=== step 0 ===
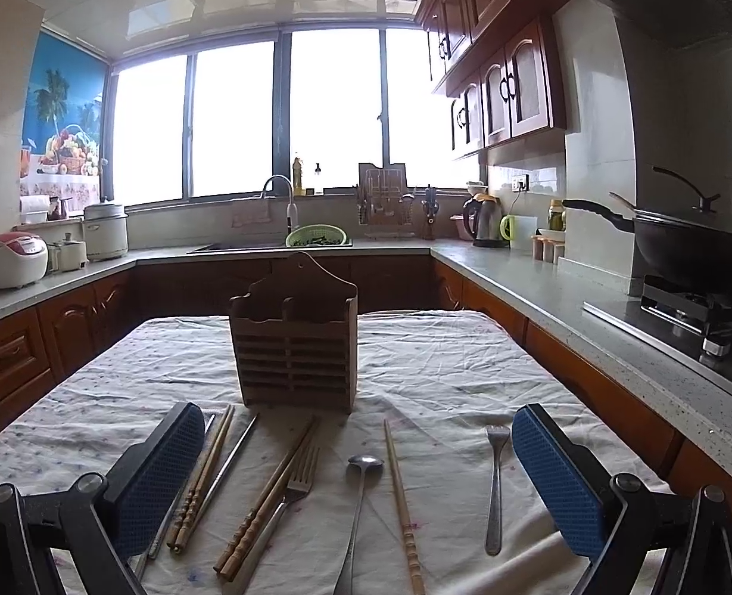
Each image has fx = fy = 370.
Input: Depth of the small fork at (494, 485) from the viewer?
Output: Roughly 288 mm.
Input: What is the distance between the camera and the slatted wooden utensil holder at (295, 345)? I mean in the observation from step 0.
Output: About 411 mm from the camera.
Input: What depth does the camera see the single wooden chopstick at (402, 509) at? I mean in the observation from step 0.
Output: 267 mm from the camera.
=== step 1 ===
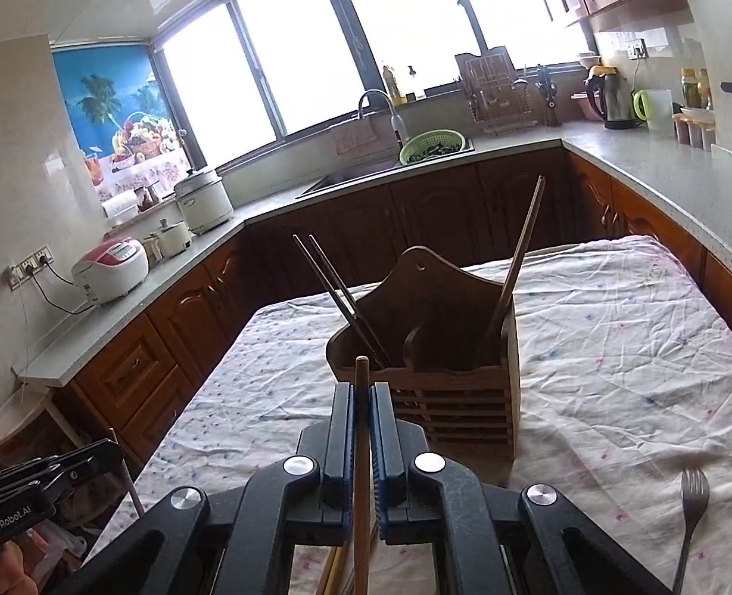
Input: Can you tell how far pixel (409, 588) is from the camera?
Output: Roughly 214 mm.
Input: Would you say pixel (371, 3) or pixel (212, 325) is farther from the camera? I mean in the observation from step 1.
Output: That would be pixel (371, 3).
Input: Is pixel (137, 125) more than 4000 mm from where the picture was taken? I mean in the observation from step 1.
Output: No.
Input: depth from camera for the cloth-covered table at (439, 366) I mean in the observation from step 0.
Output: Somewhere near 542 mm.
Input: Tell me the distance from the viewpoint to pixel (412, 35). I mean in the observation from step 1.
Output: It's about 1645 mm away.
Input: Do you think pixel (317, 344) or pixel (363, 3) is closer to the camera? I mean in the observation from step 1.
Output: The nearer one is pixel (317, 344).
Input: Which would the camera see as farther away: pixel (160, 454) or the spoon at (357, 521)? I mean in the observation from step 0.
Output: The spoon at (357, 521), it's more distant.
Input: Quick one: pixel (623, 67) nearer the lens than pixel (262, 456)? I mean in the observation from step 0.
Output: No.
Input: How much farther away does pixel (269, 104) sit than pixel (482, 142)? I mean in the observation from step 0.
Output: Around 558 mm, I think.
